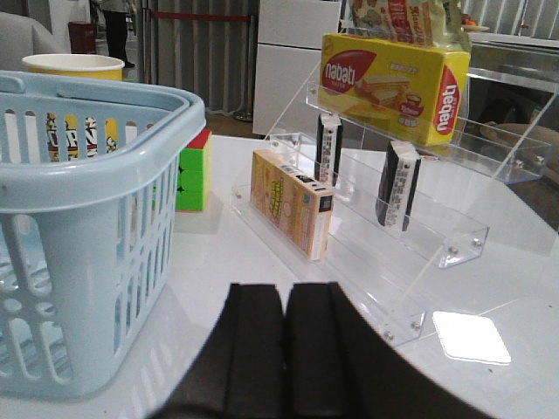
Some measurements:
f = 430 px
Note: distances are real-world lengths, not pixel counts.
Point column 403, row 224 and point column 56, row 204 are 295 millimeters apart.
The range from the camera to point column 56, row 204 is 201 millimeters.
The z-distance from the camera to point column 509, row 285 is 482 millimeters.
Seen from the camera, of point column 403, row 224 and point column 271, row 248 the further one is point column 271, row 248.
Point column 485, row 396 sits 335 millimeters from the camera.
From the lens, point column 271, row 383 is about 77 millimeters away.
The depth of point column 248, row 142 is 882 millimeters.
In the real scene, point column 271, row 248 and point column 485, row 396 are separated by 259 millimeters, point to point.
